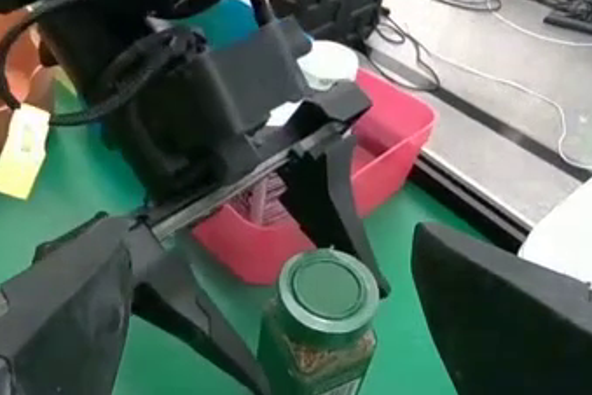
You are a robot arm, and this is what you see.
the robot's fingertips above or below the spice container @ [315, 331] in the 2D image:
above
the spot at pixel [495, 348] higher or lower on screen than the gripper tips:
lower
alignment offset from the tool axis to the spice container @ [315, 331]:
0.03m right / 0.10m down
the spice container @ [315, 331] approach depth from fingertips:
0.10m
